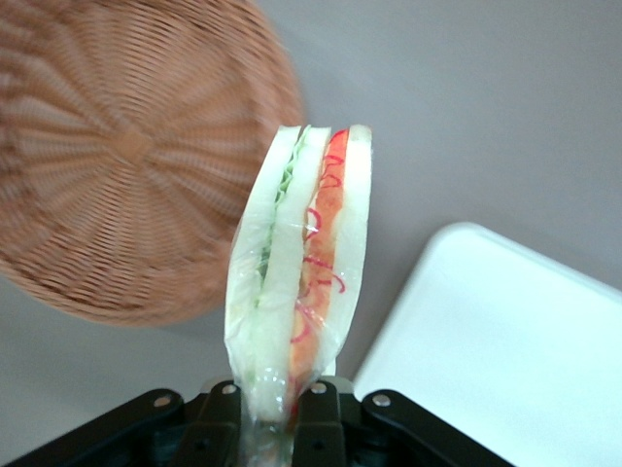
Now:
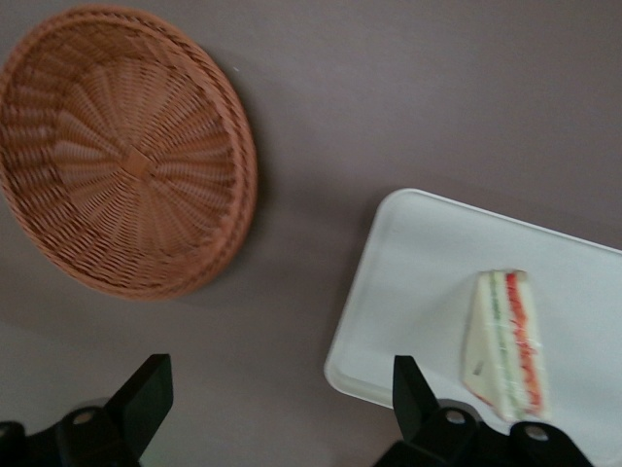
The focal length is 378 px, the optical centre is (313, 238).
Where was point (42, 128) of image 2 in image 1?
[4, 75]
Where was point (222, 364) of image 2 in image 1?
hidden
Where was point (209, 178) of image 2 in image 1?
[225, 176]
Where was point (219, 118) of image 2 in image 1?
[250, 101]
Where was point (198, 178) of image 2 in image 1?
[211, 174]
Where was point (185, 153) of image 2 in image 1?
[199, 139]
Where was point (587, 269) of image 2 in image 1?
out of view
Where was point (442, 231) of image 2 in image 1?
[498, 279]
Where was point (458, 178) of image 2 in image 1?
[527, 221]
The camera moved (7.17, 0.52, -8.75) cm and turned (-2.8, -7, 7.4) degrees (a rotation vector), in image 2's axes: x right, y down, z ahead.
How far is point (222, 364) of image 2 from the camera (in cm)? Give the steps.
Same point in image 1: hidden, so can't triangulate
Estimated depth ≈ 49.4 cm
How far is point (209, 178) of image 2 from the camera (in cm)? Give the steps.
Same point in image 1: (225, 176)
Lens distortion: small
Without the rotation = (225, 176) rotated by (2.8, 7, -7.4) degrees = (264, 167)
Parallax in x = 264 - 209 = 55 px
Pixels from centre = 264 - 313 = -49 px
Depth = (focal length × move right - pixels from centre × move ahead) / parallax = (378 × 7.17 - (-49) × (-8.75)) / 55 = (2710.26 - 428.75) / 55 = 2281.51 / 55 = 41.5 cm
